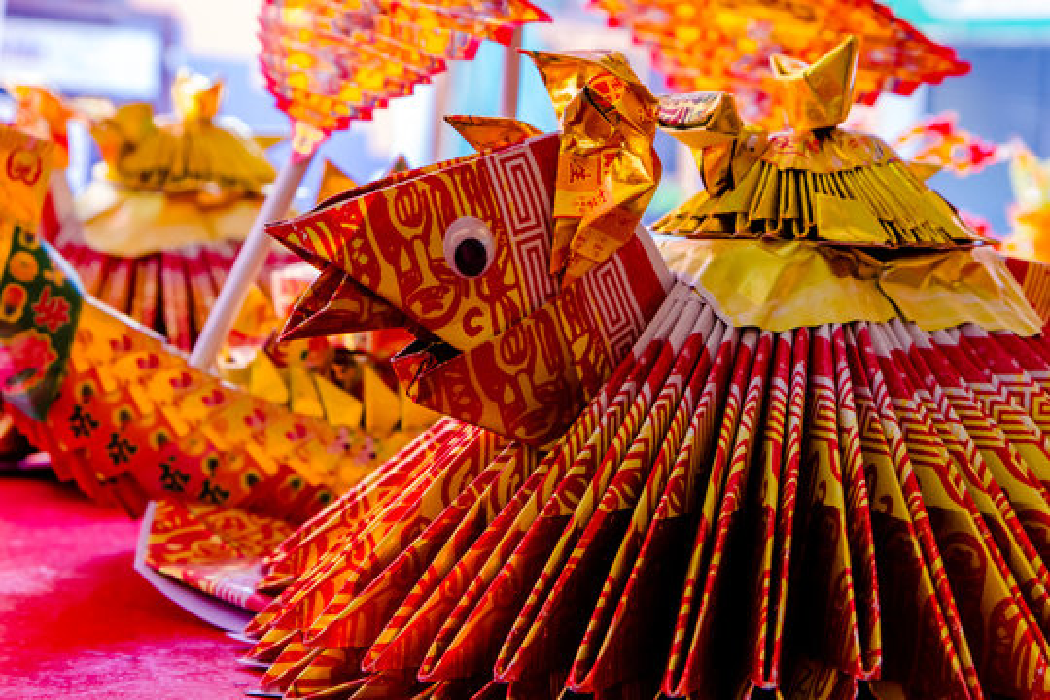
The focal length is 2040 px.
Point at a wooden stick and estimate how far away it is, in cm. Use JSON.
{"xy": [247, 265], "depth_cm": 103.5}
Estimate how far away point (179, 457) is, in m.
0.999
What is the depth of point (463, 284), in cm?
72.8
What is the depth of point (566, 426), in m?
0.763
